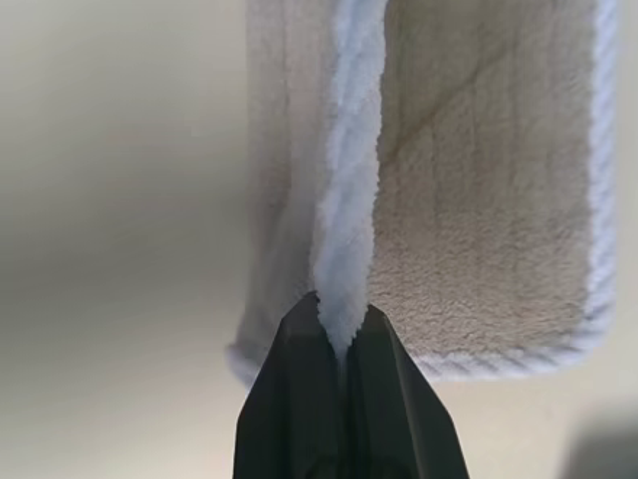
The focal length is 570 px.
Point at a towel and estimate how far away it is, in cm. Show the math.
Position in the image: (431, 66)
Endpoints: (249, 152), (610, 157)
Size in pixels = √((610 - 249)² + (157 - 152)²) = 361 px
Real size ≈ 12.1 cm
Depth = focal length × real size / size in pixels = 570 × 12.1 / 361 = 19.1 cm
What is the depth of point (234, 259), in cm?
19.7
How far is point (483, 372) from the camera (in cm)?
19.6
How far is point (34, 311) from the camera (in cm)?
20.0
